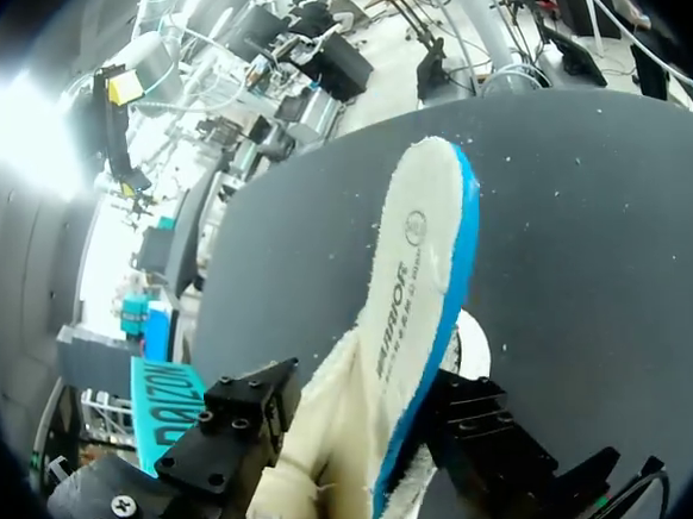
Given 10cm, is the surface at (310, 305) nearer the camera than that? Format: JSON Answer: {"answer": false}
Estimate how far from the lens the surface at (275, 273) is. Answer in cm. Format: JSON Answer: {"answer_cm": 30.0}
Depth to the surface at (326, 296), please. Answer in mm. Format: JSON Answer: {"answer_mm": 225}
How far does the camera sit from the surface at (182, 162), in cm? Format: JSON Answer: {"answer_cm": 283.5}
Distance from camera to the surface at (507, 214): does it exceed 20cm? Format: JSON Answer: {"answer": false}
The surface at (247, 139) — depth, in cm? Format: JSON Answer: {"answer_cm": 272.0}
